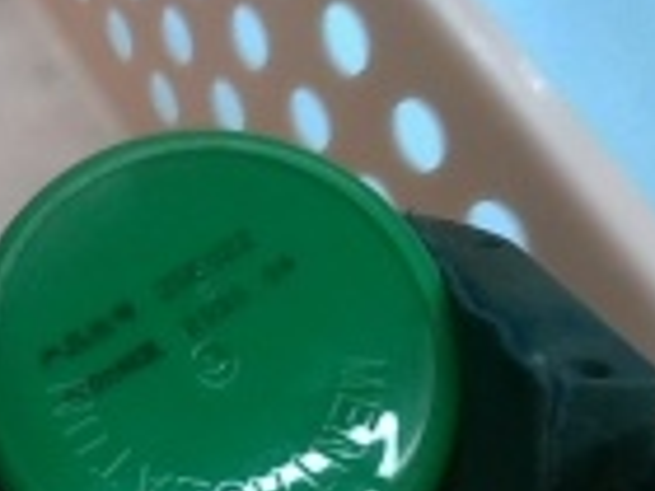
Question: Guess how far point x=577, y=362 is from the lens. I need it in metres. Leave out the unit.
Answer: 0.08

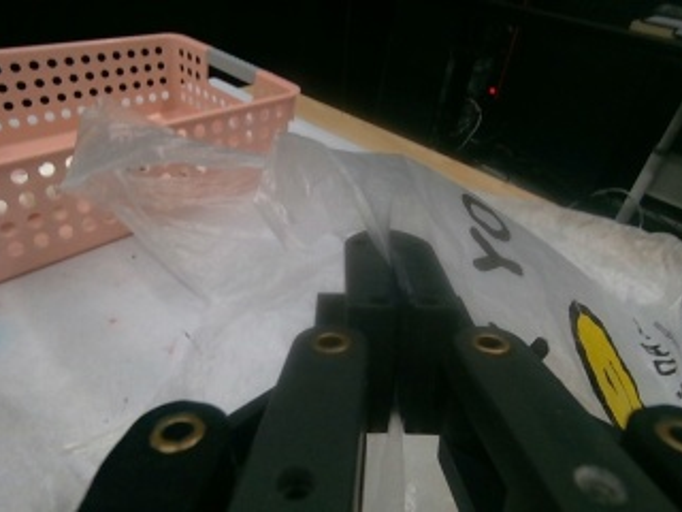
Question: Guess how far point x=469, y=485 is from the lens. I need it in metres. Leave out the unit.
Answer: 0.07

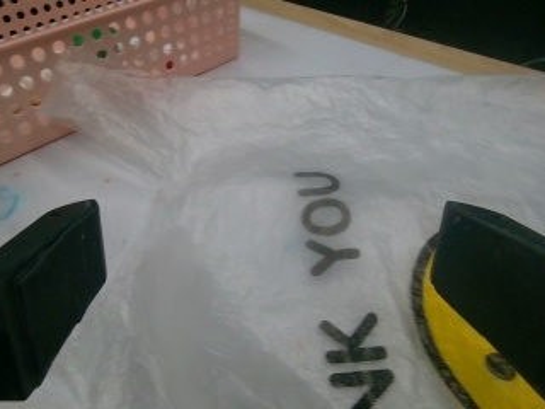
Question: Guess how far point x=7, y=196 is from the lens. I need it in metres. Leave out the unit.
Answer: 0.24

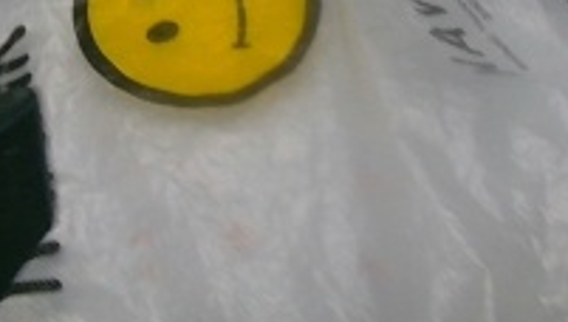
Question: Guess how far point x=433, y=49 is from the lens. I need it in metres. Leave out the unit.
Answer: 0.20

